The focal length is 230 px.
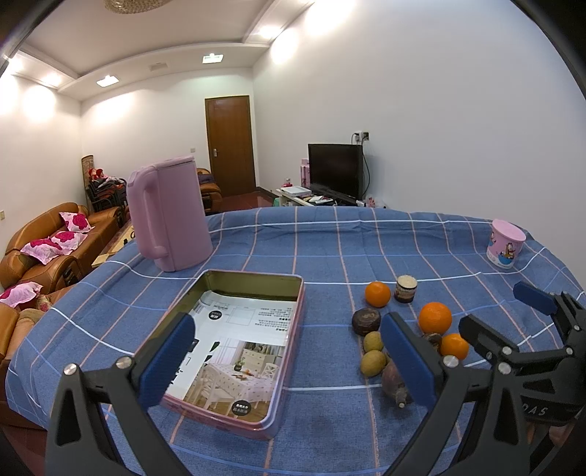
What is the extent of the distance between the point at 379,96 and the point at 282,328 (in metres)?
1.752

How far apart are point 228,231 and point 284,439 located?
0.448 m

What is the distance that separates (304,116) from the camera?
231.3cm

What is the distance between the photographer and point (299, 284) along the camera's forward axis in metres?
0.298

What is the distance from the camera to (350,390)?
0.602 ft

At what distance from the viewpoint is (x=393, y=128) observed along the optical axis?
50.64 inches

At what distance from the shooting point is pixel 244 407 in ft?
0.569

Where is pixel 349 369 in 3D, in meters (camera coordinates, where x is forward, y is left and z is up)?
(0.208, -0.067, -0.127)

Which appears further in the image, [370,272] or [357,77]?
[357,77]

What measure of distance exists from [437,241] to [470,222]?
0.134m

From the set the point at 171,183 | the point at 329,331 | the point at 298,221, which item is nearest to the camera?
the point at 329,331

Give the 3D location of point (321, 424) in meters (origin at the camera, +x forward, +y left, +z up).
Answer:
(0.154, -0.031, -0.157)

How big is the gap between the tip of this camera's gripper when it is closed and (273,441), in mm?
133

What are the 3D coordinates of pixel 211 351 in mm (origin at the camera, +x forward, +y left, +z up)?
(237, 90, -121)

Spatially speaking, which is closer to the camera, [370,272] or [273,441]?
[273,441]

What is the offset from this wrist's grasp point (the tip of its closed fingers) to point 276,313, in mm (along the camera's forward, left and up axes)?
(164, 13, -51)

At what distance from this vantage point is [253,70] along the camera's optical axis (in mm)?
3354

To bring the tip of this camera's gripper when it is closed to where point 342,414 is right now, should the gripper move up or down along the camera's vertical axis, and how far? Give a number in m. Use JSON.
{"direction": "down", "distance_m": 0.116}

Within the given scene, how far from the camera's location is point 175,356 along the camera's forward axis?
0.264ft

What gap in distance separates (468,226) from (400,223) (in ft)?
0.669

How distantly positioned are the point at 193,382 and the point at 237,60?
469.8 centimetres

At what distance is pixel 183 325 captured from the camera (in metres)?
0.092

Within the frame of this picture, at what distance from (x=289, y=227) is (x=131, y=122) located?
4407 mm

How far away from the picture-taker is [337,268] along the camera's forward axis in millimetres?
391

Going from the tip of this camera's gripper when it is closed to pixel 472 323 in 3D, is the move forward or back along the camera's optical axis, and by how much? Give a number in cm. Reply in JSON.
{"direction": "back", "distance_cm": 2.6}

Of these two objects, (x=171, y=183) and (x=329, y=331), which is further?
(x=171, y=183)

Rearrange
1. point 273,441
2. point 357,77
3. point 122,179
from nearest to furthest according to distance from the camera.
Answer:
point 273,441
point 357,77
point 122,179
